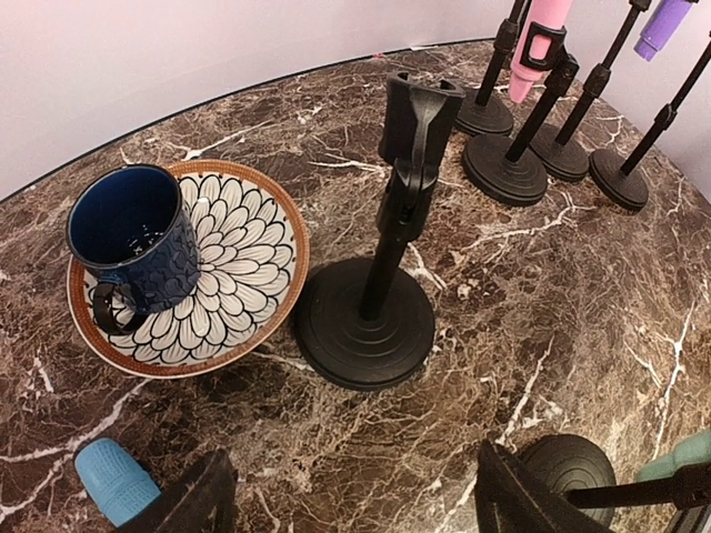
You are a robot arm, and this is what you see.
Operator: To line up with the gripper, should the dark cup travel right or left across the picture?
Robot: right
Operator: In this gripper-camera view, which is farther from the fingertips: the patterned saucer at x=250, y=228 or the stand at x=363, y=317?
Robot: the patterned saucer
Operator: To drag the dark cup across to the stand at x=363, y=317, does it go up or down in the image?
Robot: down
